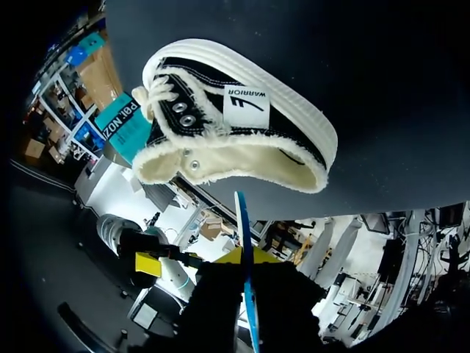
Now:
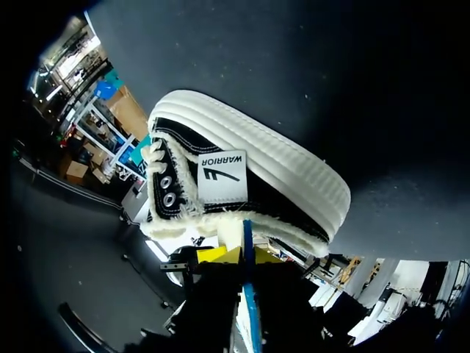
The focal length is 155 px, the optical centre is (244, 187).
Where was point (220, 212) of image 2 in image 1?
[247, 134]
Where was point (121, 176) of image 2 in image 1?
[75, 155]
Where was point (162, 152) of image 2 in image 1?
[170, 85]
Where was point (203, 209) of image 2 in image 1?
[230, 130]
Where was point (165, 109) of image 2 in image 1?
[178, 50]
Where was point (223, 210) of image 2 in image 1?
[251, 132]
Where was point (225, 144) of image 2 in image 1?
[247, 82]
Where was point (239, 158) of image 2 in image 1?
[263, 94]
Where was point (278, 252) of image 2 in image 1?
[232, 233]
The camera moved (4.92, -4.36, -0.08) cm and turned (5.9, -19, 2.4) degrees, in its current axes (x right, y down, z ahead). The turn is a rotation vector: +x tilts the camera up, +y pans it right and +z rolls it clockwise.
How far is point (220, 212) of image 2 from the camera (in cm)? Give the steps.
Match in image 1: (247, 134)
Lens distortion: small
Without the rotation = (247, 134) rotated by (-5.9, 19, -2.4) degrees = (298, 148)
Parallax in x = 298 - 220 = 78 px
Pixels from centre = 298 - 244 = 54 px
Depth = (focal length * move right - pixels from centre * move ahead) / parallax = (155 * 4.92 - 54 * (-0.08)) / 78 = (762.6 - (-4.32)) / 78 = 766.92 / 78 = 9.8 cm
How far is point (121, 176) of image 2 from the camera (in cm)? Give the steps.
Match in image 1: (75, 155)
Lens distortion: too large to triangulate
Depth ≈ 252.6 cm
